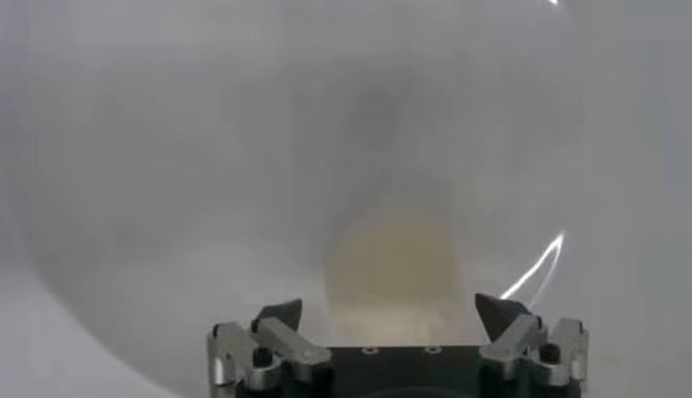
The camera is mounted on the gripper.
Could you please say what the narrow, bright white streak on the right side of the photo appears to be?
A reflection of light
What's the distance from my viewpoint to the surface at 531,62? Roughly is fine.
26 cm
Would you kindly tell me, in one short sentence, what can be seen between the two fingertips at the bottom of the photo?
A blurry beige patch is between the two fingertips.
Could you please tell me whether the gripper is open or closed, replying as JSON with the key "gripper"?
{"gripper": "open"}
From where this photo was taken, how far away is the spot at pixel 388,273? Roughly is fine.
26 cm
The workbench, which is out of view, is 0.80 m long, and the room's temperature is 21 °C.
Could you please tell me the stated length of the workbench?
0.80 m
